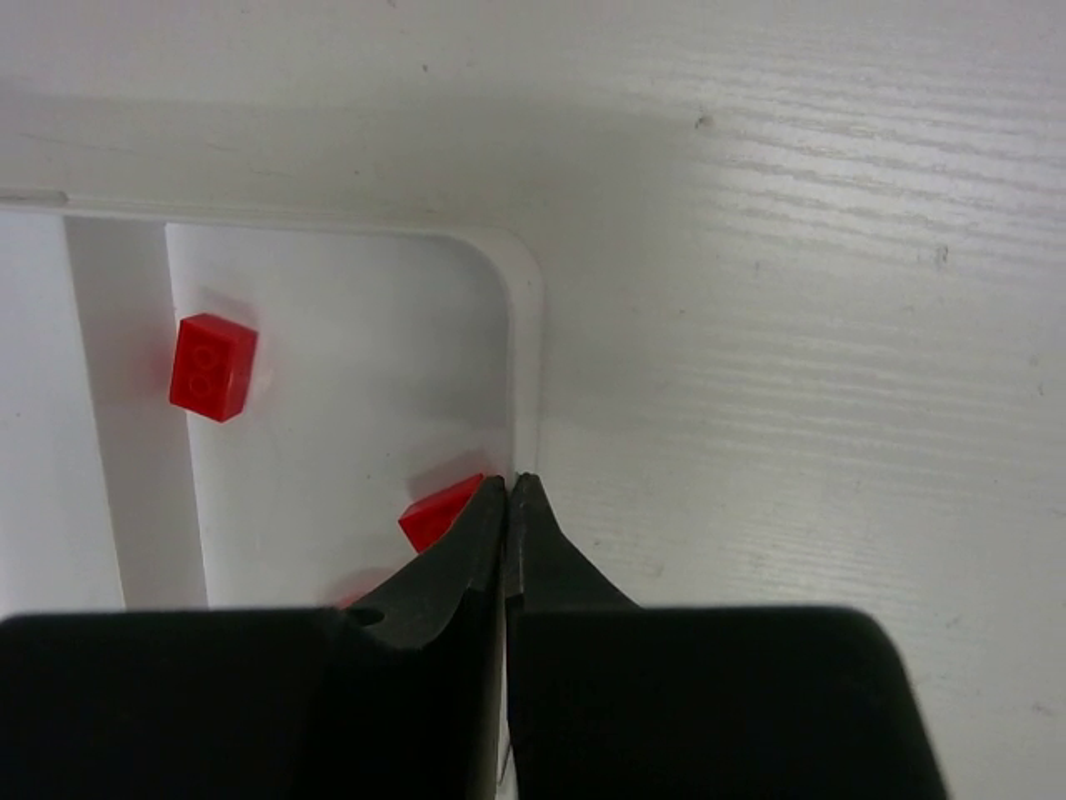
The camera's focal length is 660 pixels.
Query: I want to know how far the small red lego at pixel <217, 349> is from the camera.
Result: 0.167 meters
Query: Does the small red lego at pixel <217, 349> fit in 0.04 meters of space side to side? Return a boolean.
Result: True
